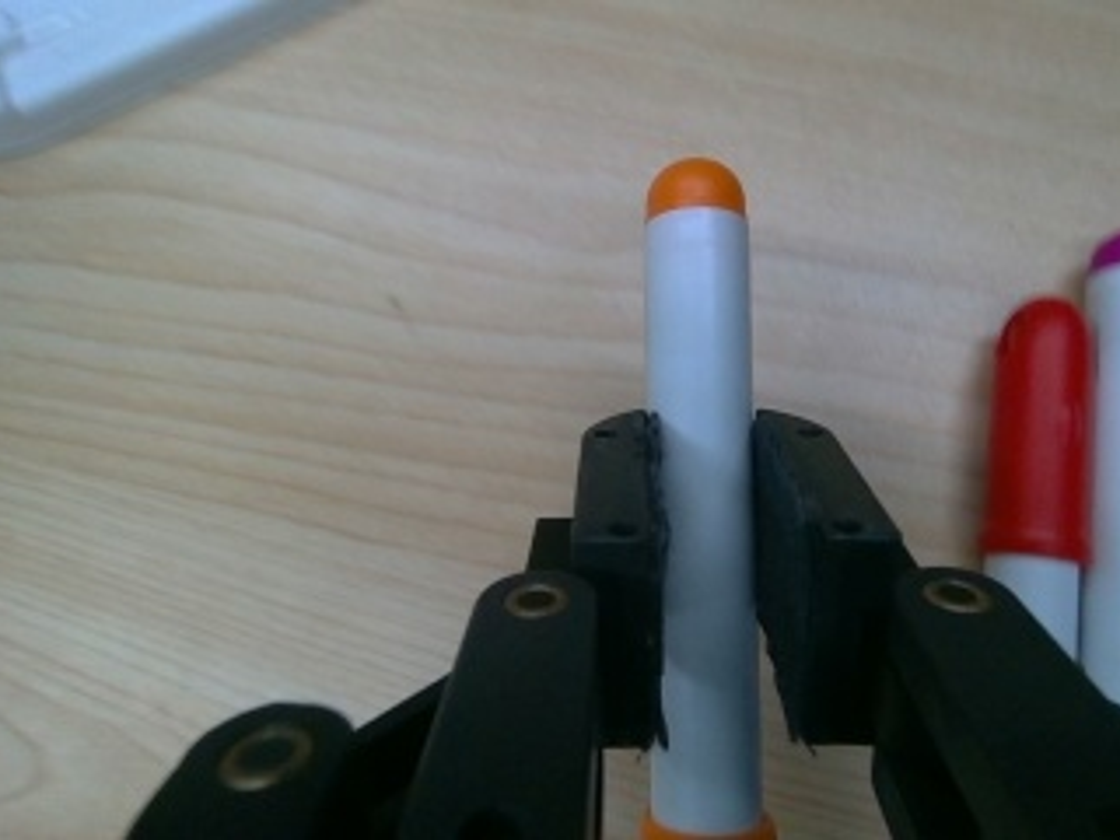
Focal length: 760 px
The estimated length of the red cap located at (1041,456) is 0.045 m.
